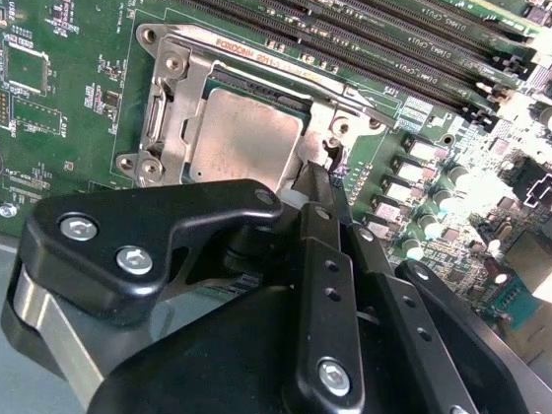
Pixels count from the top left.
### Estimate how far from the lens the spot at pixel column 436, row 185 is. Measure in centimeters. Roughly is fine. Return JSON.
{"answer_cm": 17}

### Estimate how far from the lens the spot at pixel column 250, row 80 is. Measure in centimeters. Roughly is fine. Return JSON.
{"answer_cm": 15}

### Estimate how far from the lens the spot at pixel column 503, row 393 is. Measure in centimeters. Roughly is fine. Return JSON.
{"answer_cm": 8}

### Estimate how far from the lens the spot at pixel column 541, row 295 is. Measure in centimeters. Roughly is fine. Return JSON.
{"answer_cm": 16}

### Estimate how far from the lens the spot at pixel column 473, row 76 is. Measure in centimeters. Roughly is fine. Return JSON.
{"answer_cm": 14}

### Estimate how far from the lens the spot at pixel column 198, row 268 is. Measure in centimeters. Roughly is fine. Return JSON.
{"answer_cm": 11}

